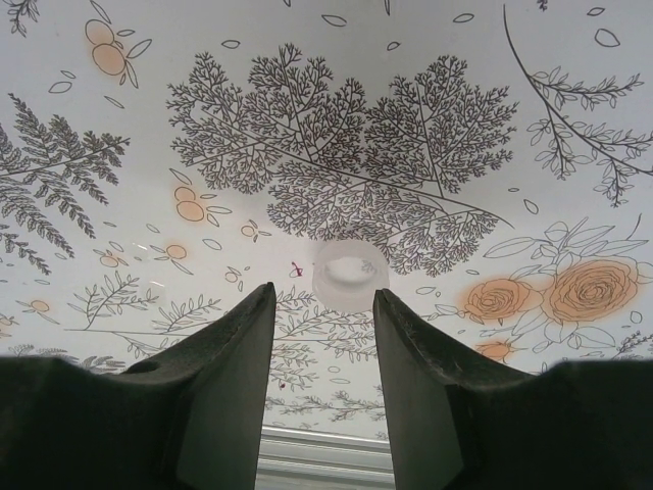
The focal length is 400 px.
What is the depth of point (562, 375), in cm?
3.5
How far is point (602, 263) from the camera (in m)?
0.170
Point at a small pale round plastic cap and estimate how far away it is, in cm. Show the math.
Pixel: (350, 271)
Edge pixels: (313, 276), (388, 276)
Apparent size = 388 - 313 = 75 px
True size: about 3.3 cm
Distance from the camera = focal length * true size / apparent size = 400 * 3.3 / 75 = 17.6 cm
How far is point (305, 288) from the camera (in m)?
0.187
